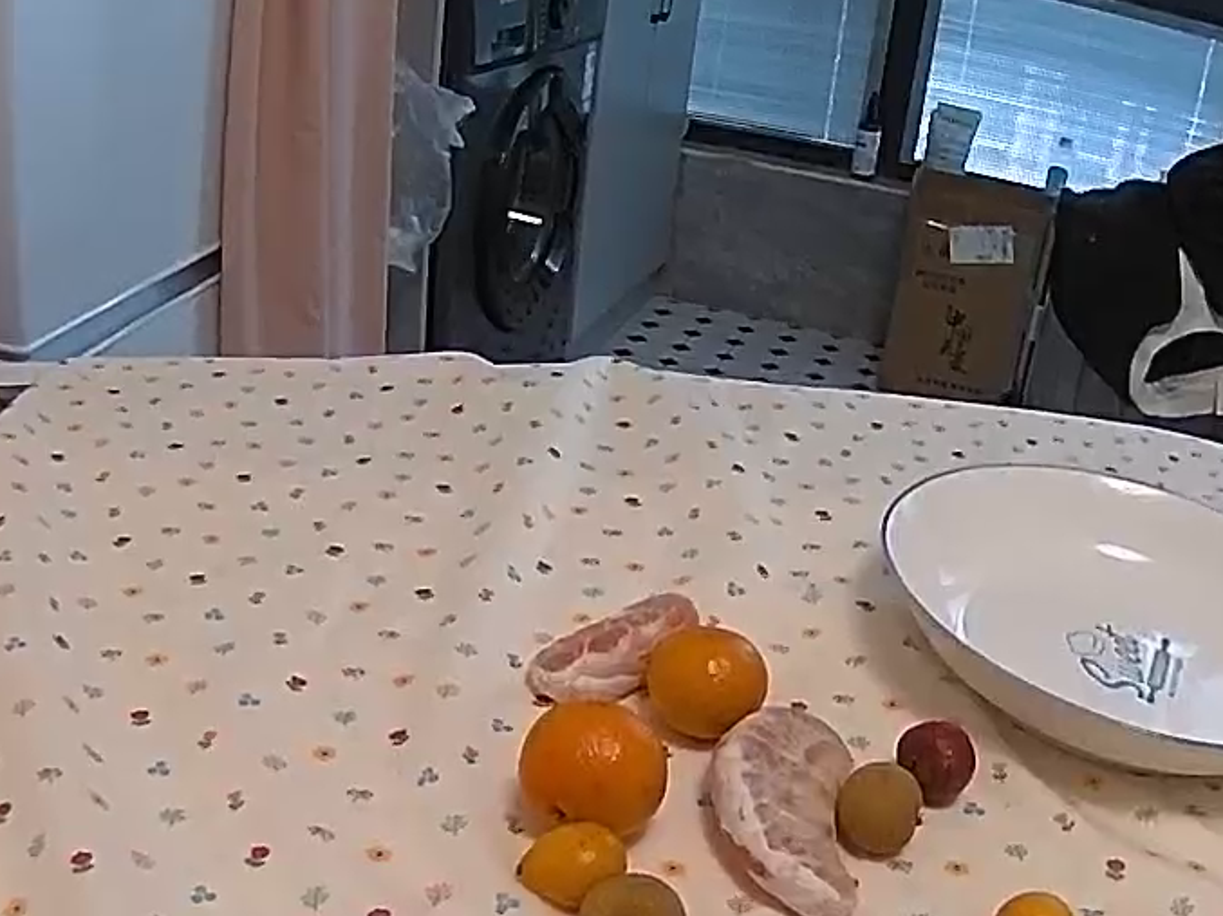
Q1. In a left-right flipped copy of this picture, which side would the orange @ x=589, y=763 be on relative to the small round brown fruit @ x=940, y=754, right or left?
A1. Right

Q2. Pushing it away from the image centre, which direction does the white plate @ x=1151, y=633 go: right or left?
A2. Right

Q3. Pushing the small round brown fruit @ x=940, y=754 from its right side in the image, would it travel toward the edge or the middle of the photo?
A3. The middle

